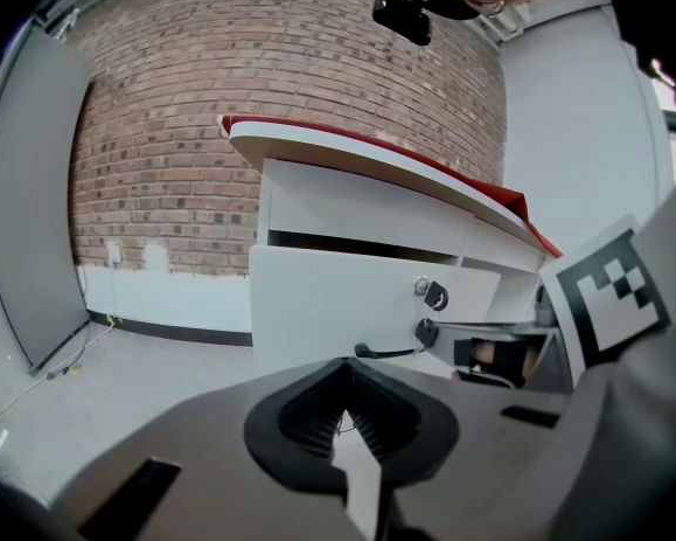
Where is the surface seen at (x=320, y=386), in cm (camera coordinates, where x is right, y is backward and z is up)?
(-0.8, -7.6, -5.5)

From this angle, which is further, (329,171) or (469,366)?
(329,171)

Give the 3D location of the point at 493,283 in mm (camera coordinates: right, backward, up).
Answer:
(207, -191, -17)

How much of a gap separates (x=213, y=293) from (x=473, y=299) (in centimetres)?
91.9

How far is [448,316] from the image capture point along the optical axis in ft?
0.593

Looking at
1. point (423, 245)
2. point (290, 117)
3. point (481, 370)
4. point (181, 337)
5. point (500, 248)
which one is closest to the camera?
point (481, 370)

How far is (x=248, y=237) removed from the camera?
69.6 centimetres

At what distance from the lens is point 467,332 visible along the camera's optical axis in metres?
0.105

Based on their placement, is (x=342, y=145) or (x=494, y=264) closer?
(x=342, y=145)

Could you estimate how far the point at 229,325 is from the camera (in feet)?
2.456

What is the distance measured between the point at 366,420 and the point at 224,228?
0.800 m

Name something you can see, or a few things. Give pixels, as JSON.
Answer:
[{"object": "keys", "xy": [430, 293]}]

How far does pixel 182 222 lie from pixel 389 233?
0.835 meters

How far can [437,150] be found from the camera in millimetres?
753

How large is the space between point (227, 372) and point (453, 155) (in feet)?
5.148

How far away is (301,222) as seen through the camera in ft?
0.636

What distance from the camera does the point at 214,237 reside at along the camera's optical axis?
0.658m

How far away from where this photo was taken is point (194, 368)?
0.590 meters
